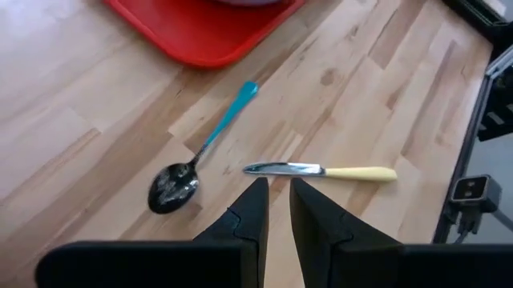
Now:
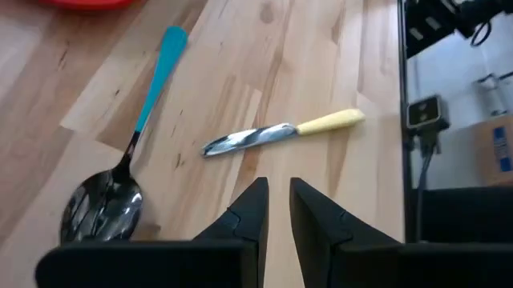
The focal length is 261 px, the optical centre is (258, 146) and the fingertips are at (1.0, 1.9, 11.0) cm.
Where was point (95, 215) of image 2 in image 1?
[169, 185]
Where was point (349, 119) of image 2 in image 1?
[379, 176]
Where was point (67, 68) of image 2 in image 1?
[179, 99]
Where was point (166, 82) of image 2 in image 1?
[233, 117]
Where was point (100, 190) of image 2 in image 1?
[175, 173]
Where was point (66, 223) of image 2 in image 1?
[154, 186]
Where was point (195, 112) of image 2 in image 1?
[247, 142]
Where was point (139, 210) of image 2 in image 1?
[193, 190]
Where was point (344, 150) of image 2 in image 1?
[367, 201]
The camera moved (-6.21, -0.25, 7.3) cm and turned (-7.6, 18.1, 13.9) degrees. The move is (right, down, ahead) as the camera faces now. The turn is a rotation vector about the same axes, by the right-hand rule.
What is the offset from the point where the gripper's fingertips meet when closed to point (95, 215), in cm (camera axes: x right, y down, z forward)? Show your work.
Same point in image 1: (169, 185)
Lens distortion: small
Without the rotation = (169, 185) rotated by (7.6, -18.1, -13.9) degrees = (76, 188)
Shift in y = 188 − 215 = -27 px
Pixels from centre = 188 − 146 = 42 px
Depth = (focal length × move down − pixels from centre × move ahead) ÷ shift = (261 × (-0.25) − 42 × 7.3) ÷ (-27) = (-65.25 − 306.6) ÷ (-27) = -371.85 ÷ (-27) = 13.8 cm
Right of the camera = (x − centre x) × depth ÷ focal length = (95 − 258) × 13.8 ÷ 261 = -8.6 cm
Down from the camera = (y − centre y) × depth ÷ focal length = (215 − 146) × 13.8 ÷ 261 = 3.6 cm
Offset = (right, down, depth) − fingertips = (-8.6, 3.6, 13.8) − (1.0, 1.9, 11.0) = (-9.6, 1.7, 2.8) cm
Between the fingers? no
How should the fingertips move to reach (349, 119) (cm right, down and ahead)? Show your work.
Same point in image 1: (379, 176)
Lens distortion: small
Without the rotation = (379, 176) rotated by (7.6, -18.1, -13.9) degrees = (289, 122)
Shift in x = 289 − 349 = -60 px
Pixels from centre = 289 − 258 = 31 px
Depth = (focal length × move right − pixels from centre × move ahead) ÷ shift = (261 × (-6.21) − 31 × 7.3) ÷ (-60) = (-1620.81 − 226.3) ÷ (-60) = -1847.11 ÷ (-60) = 30.8 cm
Right of the camera = (x − centre x) × depth ÷ focal length = (349 − 258) × 30.8 ÷ 261 = 10.7 cm
Down from the camera = (y − centre y) × depth ÷ focal length = (119 − 146) × 30.8 ÷ 261 = -3.2 cm
Offset = (right, down, depth) − fingertips = (10.7, -3.2, 30.8) − (1.0, 1.9, 11.0) = (9.7, -5.1, 19.8) cm
Between the fingers? no
